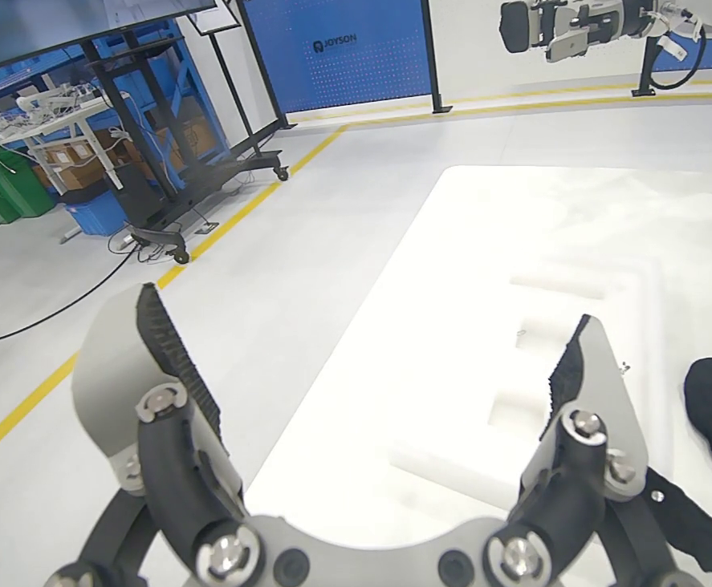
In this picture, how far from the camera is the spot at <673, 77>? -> Around 237.3 centimetres.
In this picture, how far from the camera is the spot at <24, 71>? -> Around 295.6 centimetres.
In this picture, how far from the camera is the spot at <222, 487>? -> Around 7.8 centimetres.
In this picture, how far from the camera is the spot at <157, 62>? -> Around 251.0 centimetres.
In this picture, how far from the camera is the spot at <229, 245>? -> Around 209.5 centimetres.
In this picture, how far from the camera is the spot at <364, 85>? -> Around 325.8 centimetres.
